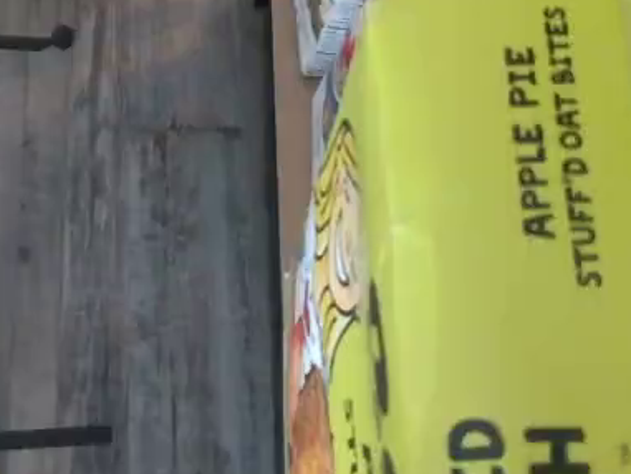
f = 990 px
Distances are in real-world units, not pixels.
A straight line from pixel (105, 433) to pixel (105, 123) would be 360 millimeters long.
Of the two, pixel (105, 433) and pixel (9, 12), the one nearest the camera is pixel (105, 433).
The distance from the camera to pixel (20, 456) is 1008 millimeters.
